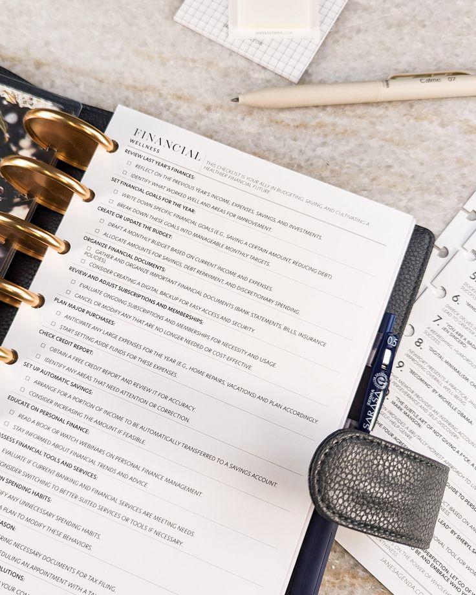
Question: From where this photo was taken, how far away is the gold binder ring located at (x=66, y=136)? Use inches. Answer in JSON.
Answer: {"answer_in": 12.7}

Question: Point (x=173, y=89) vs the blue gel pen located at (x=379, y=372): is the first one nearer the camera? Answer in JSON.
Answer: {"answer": false}

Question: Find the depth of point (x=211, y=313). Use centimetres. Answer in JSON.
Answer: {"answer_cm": 31.8}

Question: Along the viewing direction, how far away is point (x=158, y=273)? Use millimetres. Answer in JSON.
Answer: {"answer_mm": 323}

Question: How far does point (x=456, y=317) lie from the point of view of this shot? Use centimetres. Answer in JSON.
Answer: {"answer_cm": 35.7}

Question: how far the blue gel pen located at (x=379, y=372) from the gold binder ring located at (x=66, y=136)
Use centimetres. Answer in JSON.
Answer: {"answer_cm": 15.8}

